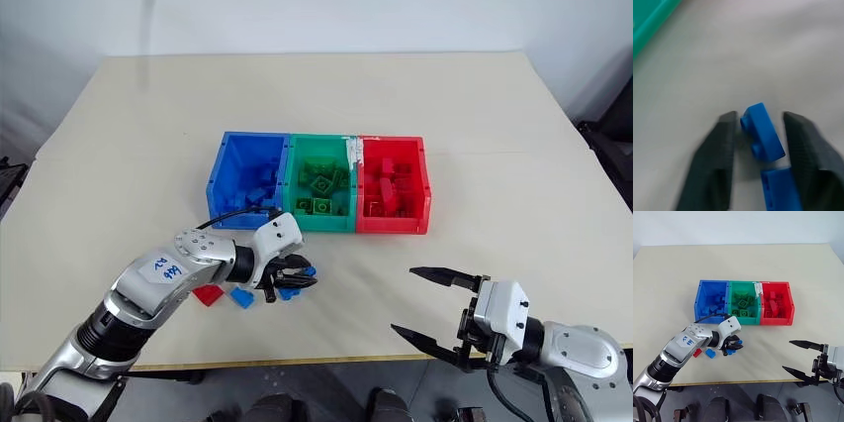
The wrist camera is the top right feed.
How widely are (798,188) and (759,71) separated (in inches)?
3.08

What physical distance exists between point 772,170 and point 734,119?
3.3 centimetres

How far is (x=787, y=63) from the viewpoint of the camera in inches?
4.93

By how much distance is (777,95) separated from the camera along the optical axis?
0.12 m

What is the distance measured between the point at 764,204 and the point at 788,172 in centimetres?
2.4

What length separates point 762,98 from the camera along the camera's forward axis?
116 millimetres

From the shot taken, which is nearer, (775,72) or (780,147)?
(780,147)

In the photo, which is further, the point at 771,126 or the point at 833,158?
the point at 771,126

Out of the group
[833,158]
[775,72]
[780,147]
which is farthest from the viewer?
[775,72]

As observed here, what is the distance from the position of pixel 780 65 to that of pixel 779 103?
29 mm

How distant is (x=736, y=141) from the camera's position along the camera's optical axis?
10.7cm

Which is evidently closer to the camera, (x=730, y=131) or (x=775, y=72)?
(x=730, y=131)

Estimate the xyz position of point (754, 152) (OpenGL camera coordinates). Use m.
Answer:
(0.008, -0.025, -0.094)

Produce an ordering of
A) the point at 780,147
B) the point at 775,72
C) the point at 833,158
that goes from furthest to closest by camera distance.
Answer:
the point at 775,72
the point at 780,147
the point at 833,158

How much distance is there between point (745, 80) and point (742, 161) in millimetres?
53

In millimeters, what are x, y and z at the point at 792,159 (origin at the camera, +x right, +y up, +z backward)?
(25, -25, -79)

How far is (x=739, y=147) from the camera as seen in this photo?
10.6cm

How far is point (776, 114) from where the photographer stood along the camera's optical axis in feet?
0.37

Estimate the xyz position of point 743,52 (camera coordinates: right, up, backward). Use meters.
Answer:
(0.003, 0.039, -0.125)

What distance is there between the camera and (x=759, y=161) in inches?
4.07

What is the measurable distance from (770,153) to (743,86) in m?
0.05

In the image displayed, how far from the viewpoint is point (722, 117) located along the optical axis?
3.46 inches

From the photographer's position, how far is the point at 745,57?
0.408 feet
